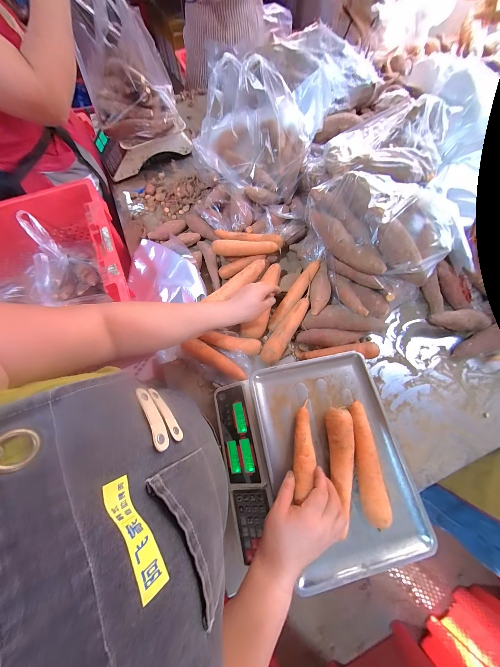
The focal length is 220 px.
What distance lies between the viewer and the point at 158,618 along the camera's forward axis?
145 millimetres

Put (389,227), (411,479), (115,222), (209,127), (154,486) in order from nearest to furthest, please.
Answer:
(154,486), (411,479), (389,227), (209,127), (115,222)

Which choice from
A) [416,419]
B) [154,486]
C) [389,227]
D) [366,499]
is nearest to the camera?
[154,486]

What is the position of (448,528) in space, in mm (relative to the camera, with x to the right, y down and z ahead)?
(525, 515, 570)

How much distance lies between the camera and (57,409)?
0.169m

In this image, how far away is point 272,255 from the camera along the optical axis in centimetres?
61.9

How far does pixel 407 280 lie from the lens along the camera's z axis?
0.485m

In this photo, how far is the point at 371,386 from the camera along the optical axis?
432 millimetres

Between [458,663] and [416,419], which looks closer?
[416,419]

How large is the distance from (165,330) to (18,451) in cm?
24.0

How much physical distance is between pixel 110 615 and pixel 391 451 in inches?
16.92

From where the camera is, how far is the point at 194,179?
2.433ft

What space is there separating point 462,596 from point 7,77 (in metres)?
2.209

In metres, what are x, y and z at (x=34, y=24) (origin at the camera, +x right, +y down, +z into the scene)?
(-0.540, -0.776, 0.542)

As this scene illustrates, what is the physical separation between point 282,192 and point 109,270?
50.1cm

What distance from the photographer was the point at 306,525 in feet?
0.927

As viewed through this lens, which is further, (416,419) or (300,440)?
(416,419)

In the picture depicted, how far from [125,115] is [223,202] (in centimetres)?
38.3

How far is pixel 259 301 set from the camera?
42.1 centimetres

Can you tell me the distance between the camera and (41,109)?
17.54 inches

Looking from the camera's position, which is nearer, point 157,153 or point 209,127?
point 209,127

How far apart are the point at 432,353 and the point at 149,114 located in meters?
1.026

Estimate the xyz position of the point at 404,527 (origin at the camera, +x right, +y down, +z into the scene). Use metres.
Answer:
(0.254, 0.319, 0.356)
